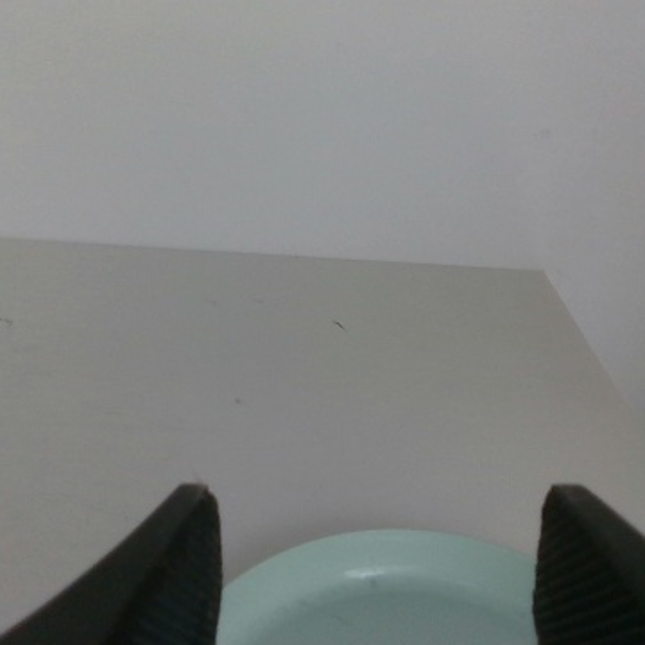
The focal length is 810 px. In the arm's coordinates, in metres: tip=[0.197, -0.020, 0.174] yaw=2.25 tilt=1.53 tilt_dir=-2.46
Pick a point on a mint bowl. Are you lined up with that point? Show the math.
Mint bowl: pixel (378, 601)
Going straight down, the gripper lands: below the picture
Offset right in the picture ~ 0.013 m
Offset up in the picture ~ 0.161 m
Picture right, in the arm's axes = (cos(yaw), sin(yaw)) = (cos(2.25), sin(2.25)) = (-0.628, 0.778)
Picture up, in the arm's axes = (-sin(yaw), cos(yaw)) = (-0.778, -0.628)
Move = offset right * picture right + offset up * picture up = 0.013 * (-0.628, 0.778) + 0.161 * (-0.778, -0.628) = (-0.133, -0.091) m
Target = tip + move = (0.197, -0.020) + (-0.133, -0.091) = (0.064, -0.111) m
Length of the move = sqrt((-0.133)**2 + (-0.091)**2) = 0.161 m
Lined up (within 0.02 m)? 0.161 >= 0.02, so no
